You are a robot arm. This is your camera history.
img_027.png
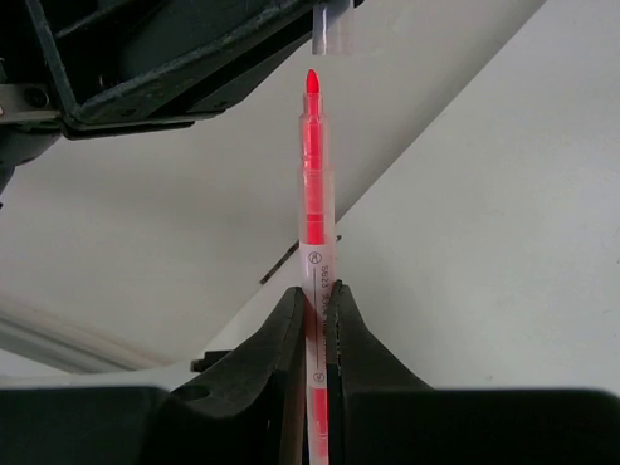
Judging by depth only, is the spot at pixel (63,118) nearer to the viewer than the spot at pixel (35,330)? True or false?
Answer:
true
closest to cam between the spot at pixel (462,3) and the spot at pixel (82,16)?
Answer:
the spot at pixel (82,16)
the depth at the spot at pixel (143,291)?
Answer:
70.2 centimetres
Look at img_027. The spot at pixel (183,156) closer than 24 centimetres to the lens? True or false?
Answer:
false
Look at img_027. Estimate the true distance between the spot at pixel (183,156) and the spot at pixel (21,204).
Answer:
19.6 centimetres
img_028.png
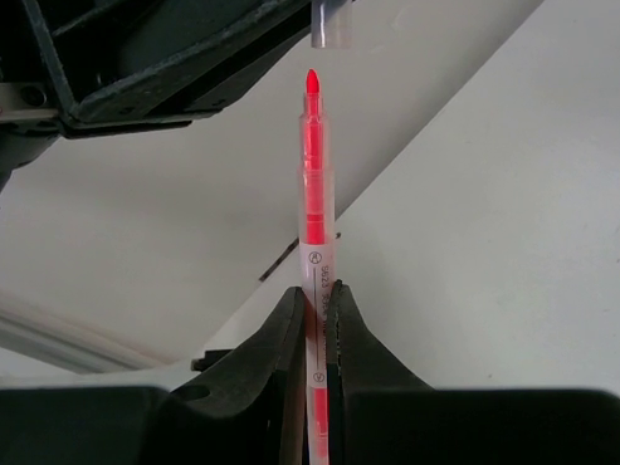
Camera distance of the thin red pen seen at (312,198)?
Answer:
12.9 centimetres
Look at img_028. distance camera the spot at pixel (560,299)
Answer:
36.3 centimetres
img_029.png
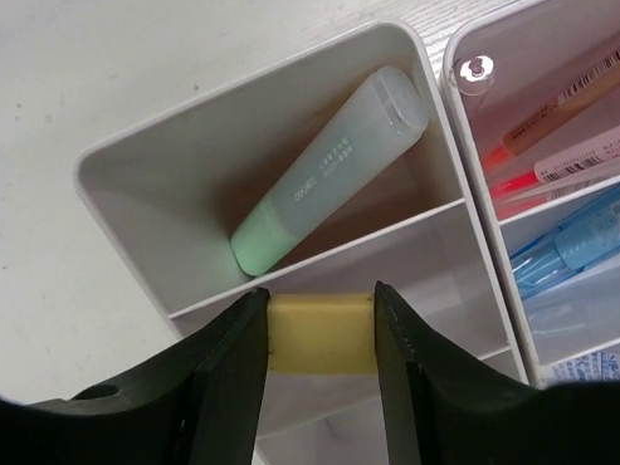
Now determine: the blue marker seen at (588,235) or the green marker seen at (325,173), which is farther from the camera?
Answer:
the blue marker
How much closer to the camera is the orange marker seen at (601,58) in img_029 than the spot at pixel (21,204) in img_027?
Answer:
43.6 centimetres
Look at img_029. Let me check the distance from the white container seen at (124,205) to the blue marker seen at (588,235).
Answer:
19.3 centimetres
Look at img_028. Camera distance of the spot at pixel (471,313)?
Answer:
42.3 centimetres
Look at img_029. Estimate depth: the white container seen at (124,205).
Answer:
14.7 centimetres
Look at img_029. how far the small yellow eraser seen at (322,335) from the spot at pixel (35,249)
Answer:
21.1 centimetres
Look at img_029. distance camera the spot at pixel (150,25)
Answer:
26.8 centimetres
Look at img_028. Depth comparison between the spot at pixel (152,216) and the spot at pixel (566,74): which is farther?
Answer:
the spot at pixel (152,216)
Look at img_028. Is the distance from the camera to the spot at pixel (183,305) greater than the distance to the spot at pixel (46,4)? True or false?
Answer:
true
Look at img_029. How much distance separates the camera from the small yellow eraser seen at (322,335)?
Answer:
13.8 centimetres
